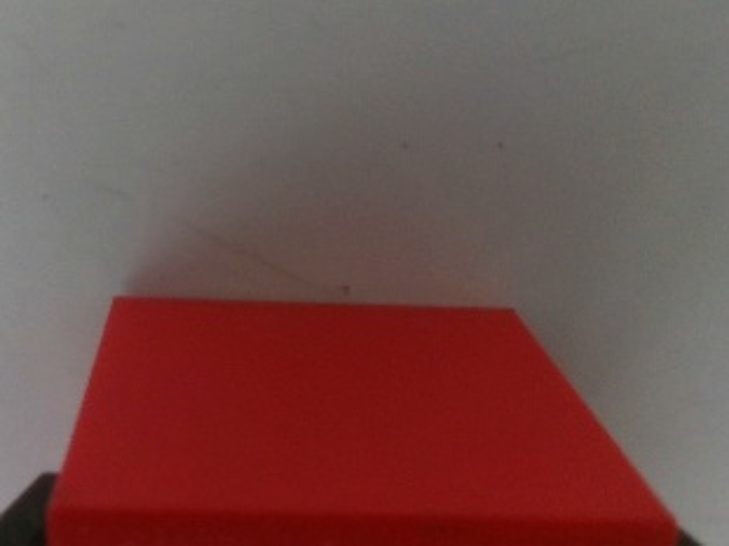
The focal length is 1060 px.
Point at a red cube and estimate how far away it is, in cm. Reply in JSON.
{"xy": [359, 516], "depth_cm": 8.0}
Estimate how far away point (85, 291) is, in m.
0.123
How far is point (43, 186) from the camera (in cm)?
11.9
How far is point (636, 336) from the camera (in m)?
0.124
